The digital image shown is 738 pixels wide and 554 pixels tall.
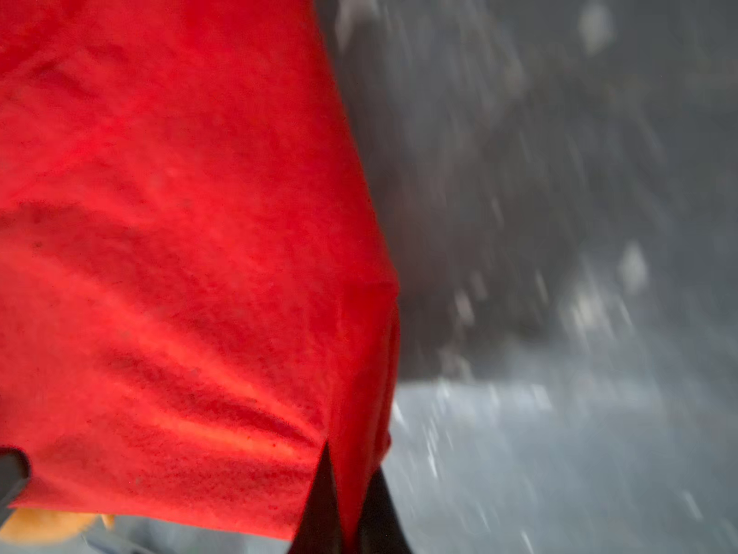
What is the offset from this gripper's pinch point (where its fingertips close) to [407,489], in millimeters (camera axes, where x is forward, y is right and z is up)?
(39, 22, -34)

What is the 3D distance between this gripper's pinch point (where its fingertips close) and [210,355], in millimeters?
54

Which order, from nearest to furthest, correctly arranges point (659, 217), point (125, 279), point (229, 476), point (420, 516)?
point (659, 217) → point (125, 279) → point (229, 476) → point (420, 516)

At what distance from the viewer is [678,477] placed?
0.089m

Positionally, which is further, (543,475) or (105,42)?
(543,475)

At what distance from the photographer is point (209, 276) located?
90mm

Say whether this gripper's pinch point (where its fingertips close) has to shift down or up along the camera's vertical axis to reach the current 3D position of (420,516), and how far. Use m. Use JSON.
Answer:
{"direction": "down", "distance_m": 0.049}

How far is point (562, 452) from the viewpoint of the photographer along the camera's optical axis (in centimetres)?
9.9

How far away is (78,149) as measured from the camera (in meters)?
0.082

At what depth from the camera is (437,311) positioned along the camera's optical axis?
92mm

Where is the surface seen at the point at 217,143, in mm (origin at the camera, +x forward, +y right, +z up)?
(76, -38, 31)

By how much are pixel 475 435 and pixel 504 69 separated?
0.329 feet

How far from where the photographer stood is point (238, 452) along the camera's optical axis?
0.111 meters

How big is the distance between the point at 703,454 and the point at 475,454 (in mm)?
58

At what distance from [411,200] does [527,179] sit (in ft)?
0.086

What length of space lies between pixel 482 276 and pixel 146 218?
95 millimetres

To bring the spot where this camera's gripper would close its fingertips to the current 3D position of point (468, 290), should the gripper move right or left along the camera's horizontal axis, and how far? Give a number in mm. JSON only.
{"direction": "right", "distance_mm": 33}

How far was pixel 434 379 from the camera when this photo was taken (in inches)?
4.06

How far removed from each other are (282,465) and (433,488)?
0.062 meters

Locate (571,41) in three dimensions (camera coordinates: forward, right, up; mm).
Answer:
(59, 37, 40)

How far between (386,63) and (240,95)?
0.035m

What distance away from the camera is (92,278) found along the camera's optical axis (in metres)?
0.095

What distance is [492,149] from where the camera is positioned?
7.0 cm

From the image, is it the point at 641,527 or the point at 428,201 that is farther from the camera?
the point at 641,527

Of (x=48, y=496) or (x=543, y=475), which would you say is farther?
(x=48, y=496)

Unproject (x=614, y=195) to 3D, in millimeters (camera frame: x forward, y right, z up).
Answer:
(67, 51, 16)

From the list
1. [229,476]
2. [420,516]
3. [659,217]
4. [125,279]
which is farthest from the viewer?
[420,516]
